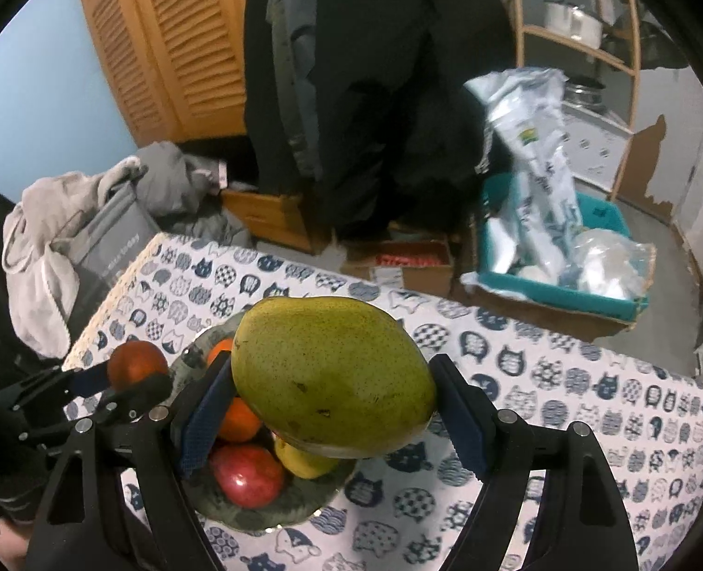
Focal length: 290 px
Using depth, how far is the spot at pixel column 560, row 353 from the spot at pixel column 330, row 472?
28 centimetres

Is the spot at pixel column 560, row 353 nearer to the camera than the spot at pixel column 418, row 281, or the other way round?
the spot at pixel column 560, row 353

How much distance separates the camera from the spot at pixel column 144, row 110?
65 centimetres

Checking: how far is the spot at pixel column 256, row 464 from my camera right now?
21 centimetres

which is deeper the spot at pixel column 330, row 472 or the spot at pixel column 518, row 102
the spot at pixel column 518, row 102

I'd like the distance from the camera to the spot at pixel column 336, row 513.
21 centimetres

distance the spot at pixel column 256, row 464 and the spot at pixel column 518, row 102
52 centimetres

